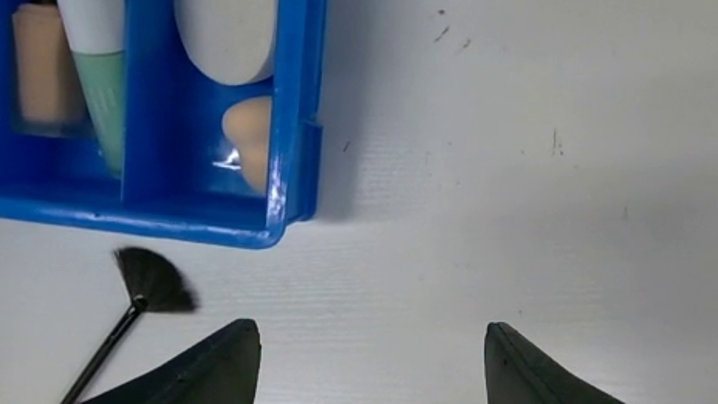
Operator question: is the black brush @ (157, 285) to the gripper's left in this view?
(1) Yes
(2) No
1
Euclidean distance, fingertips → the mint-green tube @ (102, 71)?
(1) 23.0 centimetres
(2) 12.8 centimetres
1
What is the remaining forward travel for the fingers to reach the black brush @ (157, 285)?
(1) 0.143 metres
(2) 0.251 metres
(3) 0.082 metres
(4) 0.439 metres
1
